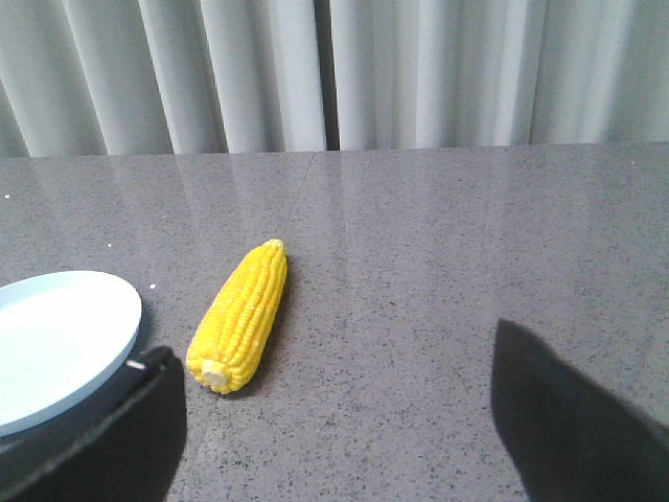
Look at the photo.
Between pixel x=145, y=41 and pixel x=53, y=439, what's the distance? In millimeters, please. ~774 millimeters
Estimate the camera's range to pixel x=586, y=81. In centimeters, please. ~69.7 centimeters
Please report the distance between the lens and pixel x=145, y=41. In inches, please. ~29.4 inches
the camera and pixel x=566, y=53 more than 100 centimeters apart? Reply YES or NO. NO
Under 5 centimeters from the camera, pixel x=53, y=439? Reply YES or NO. NO
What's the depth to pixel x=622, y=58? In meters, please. ~0.663 meters
